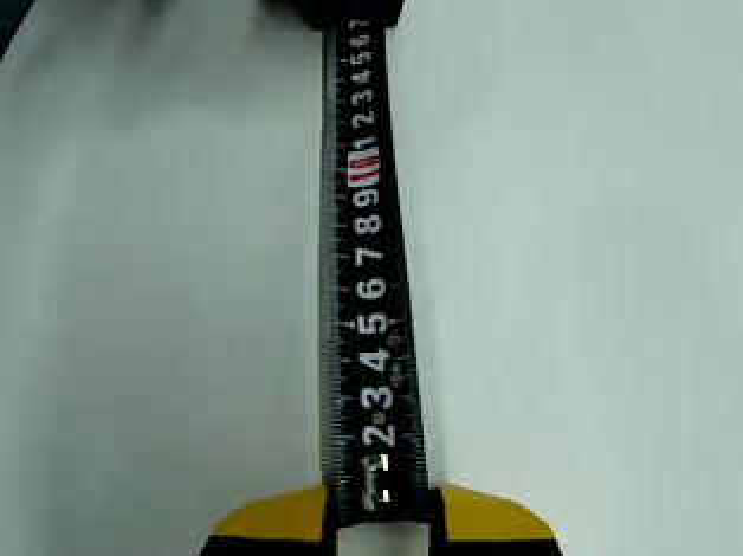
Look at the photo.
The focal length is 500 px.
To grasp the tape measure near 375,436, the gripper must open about 2.1 cm.
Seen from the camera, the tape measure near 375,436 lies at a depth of 10.9 cm.
